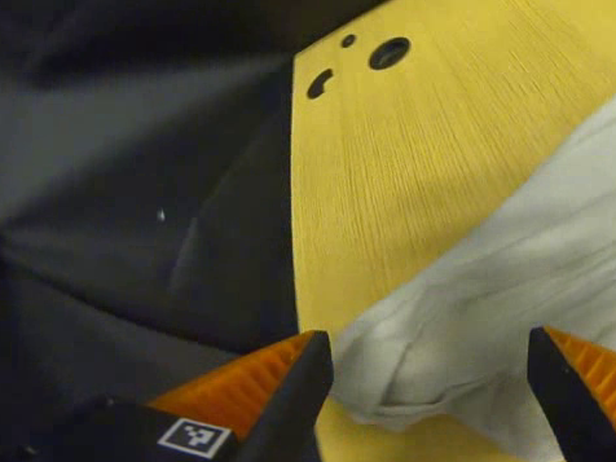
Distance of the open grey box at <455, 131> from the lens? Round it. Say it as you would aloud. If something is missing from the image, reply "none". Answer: none
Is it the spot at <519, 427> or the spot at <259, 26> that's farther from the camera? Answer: The spot at <259, 26>.
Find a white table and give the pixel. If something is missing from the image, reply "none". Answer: none
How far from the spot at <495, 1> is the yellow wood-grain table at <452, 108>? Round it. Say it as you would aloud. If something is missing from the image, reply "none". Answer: Seven inches.
